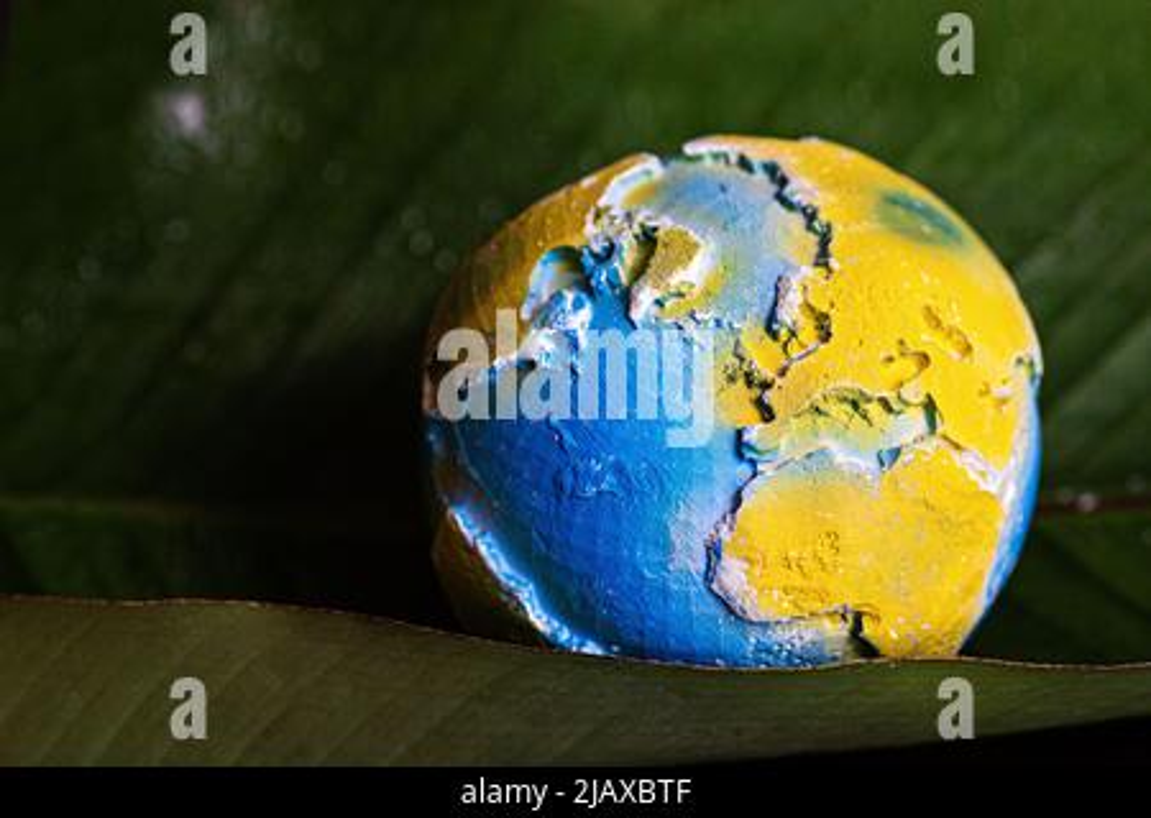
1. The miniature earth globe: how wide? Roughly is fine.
6 cm
